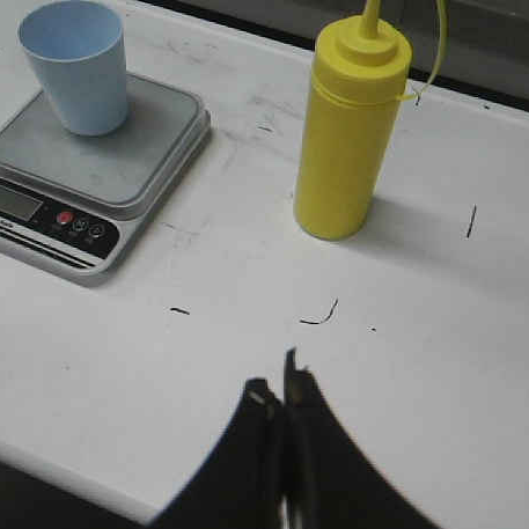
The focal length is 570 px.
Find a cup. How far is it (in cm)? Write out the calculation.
Position in the image: (70, 37)
Opposite edges: (34, 71), (125, 64)
Span in the image = √((125 − 34)² + (71 − 64)²) = 91 px
Real span ≈ 6.5 cm
Distance from the camera = focal length × real span ÷ span in the image = 570 × 6.5 ÷ 91 = 40.7 cm
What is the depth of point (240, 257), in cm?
46.2
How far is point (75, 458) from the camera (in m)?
0.367
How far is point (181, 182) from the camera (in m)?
0.501
